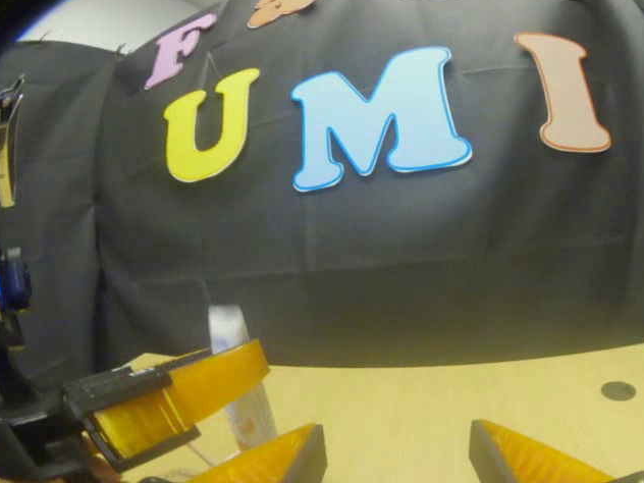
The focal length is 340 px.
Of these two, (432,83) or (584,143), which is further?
(432,83)

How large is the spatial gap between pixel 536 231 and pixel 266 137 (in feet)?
1.854

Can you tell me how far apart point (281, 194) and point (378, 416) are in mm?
491

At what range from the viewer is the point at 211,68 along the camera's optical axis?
744 mm

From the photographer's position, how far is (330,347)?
63.0 centimetres

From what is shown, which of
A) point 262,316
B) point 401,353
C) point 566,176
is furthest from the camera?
point 262,316

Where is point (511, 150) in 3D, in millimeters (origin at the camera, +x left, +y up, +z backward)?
(-293, 182, -451)

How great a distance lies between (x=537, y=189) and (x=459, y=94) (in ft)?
0.757

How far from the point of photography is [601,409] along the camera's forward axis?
0.227 m

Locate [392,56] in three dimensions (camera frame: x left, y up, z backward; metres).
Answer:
(-0.108, 0.419, -0.539)

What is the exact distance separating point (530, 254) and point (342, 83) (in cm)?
50.8

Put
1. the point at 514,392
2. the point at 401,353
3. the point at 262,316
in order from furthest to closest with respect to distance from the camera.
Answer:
1. the point at 262,316
2. the point at 401,353
3. the point at 514,392

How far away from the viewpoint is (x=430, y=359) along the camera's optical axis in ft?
1.785

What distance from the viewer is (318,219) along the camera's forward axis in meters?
0.621

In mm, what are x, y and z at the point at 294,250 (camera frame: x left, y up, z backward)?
(54, -18, -650)

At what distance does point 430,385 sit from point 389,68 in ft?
2.067

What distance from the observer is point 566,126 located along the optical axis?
0.400m

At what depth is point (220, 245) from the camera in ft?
2.412

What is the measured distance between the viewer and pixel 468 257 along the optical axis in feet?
1.652

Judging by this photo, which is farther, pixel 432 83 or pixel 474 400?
pixel 432 83

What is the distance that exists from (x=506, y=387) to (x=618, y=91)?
0.625 m

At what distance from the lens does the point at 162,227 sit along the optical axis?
0.819 metres

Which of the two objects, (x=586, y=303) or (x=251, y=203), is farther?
(x=251, y=203)
